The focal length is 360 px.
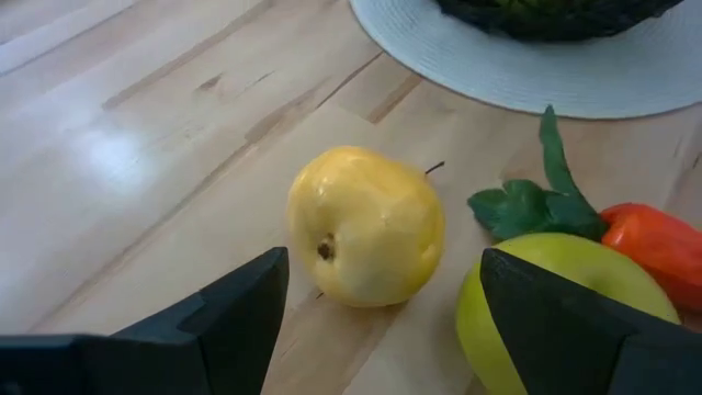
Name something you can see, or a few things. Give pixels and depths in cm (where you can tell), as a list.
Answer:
- pear [365, 224]: 15.3 cm
- apple [489, 334]

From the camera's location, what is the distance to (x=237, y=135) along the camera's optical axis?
0.263 m

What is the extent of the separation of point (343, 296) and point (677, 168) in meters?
0.260

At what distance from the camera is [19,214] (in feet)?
0.729

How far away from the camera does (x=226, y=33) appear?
12.75 inches

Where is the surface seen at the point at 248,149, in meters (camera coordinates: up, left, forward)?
(0.037, 0.077, 0.257)

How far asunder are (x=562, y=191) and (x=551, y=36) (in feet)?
0.601

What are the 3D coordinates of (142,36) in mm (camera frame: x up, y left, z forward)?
(150, 193, 320)

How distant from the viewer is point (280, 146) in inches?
10.24

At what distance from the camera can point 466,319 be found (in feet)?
0.504

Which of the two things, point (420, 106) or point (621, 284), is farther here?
point (420, 106)

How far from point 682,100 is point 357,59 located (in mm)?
262

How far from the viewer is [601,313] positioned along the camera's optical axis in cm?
6.6

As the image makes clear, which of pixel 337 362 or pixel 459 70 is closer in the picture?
pixel 337 362

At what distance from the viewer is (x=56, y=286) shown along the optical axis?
0.199m

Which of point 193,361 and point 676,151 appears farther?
point 676,151

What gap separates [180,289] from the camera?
0.203m

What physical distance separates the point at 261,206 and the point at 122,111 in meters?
0.144
